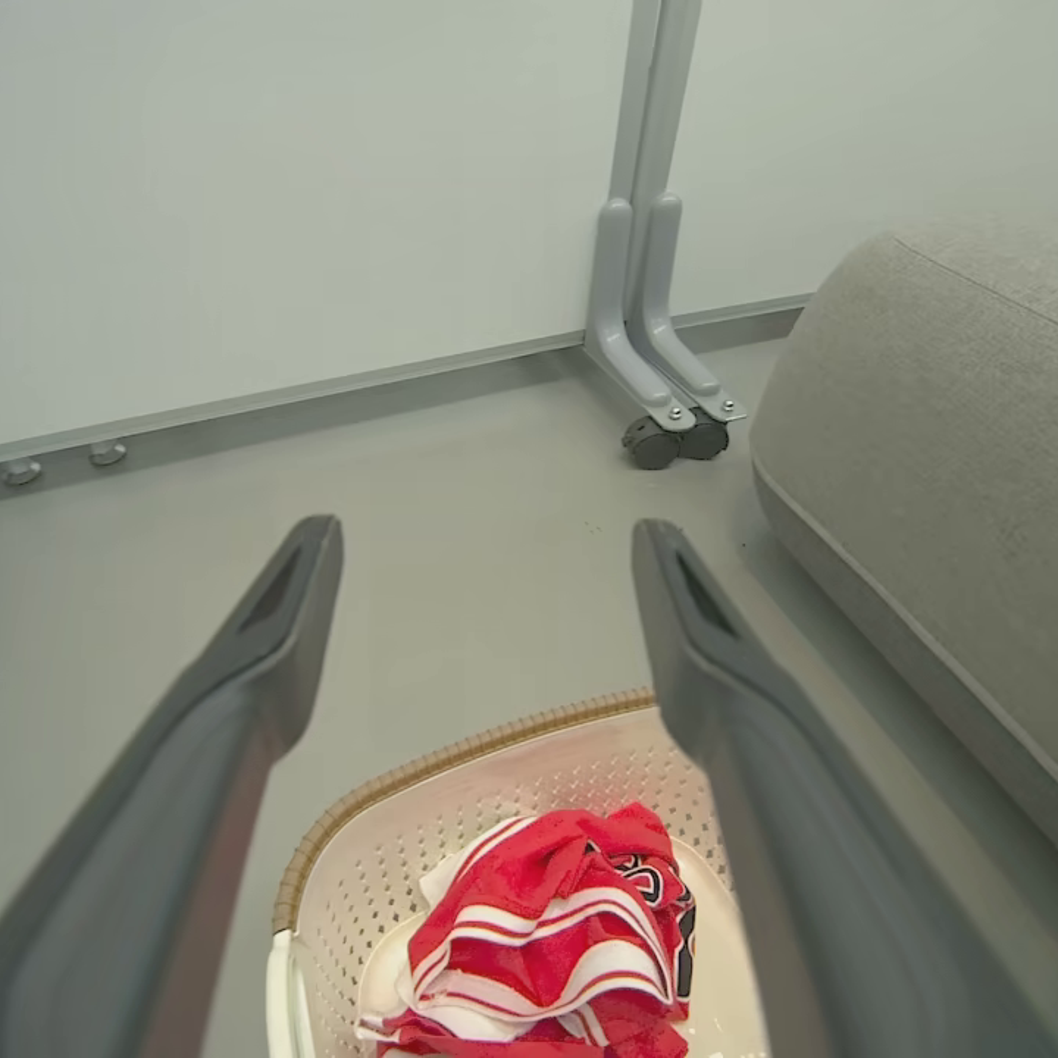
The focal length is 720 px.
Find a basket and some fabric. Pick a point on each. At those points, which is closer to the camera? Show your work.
Basket: at (591, 758), depth ≈ 44.1 cm
Fabric: at (545, 960), depth ≈ 36.6 cm
Depths: 36.6 < 44.1
Closer to the camera: fabric
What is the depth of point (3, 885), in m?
0.482
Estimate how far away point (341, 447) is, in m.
0.838
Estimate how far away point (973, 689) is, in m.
0.474
